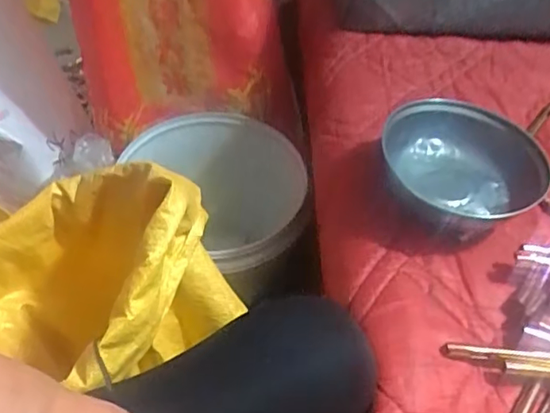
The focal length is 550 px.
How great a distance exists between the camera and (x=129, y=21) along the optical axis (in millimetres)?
846

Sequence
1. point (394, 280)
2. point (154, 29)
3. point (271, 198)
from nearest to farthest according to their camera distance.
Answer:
1. point (394, 280)
2. point (154, 29)
3. point (271, 198)

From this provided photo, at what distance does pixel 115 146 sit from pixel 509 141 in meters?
0.615

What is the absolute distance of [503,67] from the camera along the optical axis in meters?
0.625

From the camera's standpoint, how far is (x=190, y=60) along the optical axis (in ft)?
2.768

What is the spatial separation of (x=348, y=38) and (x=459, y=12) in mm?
127

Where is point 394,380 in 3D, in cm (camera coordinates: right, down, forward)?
(8.1, 11.9, 37.5)

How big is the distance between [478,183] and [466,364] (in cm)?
18.0

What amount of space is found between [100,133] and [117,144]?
42mm

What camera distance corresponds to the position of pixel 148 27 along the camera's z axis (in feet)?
2.742

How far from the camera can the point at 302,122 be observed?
1.062 m

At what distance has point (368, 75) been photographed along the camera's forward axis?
2.054ft

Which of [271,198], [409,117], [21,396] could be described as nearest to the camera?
[21,396]

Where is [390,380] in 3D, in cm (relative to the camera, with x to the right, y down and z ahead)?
(7.8, 11.9, 37.6)

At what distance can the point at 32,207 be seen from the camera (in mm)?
585

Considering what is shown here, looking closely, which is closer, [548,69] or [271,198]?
[548,69]

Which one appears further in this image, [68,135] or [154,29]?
[68,135]

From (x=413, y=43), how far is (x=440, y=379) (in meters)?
0.376

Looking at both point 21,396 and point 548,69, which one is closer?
point 21,396

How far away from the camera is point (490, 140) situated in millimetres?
502

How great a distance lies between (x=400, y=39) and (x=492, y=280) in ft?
1.005

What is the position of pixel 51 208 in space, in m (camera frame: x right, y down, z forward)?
(-0.239, 0.002, 0.587)

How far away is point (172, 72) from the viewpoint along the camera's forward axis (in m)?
0.890
